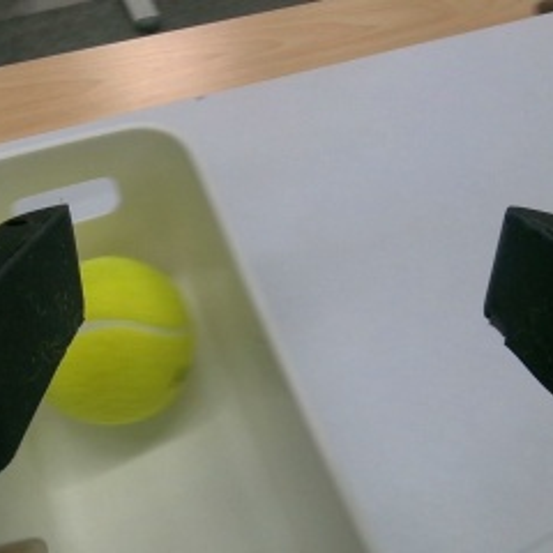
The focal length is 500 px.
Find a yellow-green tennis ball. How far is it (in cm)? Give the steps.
Position in the image: (123, 369)
Edges: (107, 422), (148, 266)
Apparent size = sqrt((148 - 107)^2 + (422 - 266)^2) = 161 px
Actual size ≈ 6.3 cm
Distance from the camera = focal length * actual size / apparent size = 500 * 6.3 / 161 = 19.6 cm
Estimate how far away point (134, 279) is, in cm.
19.4
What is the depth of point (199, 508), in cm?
20.8
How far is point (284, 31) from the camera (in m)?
0.41
